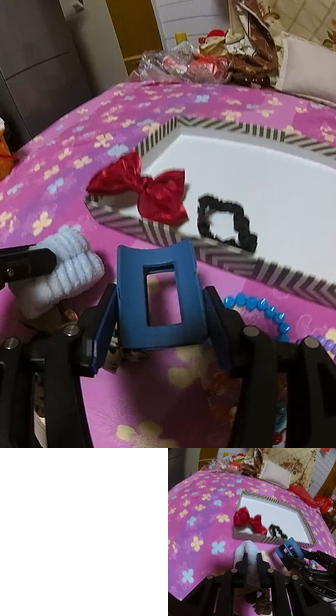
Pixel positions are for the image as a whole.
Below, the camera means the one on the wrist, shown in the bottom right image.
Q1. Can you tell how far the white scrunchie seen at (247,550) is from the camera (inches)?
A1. 5.0 in

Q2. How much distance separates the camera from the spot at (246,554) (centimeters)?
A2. 11.6 cm

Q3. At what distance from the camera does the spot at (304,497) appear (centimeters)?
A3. 67.9 cm

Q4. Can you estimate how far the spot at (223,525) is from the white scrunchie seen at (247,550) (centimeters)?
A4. 13.5 cm

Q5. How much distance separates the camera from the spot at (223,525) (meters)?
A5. 0.226 m

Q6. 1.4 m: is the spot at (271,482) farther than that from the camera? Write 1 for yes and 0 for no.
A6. 0

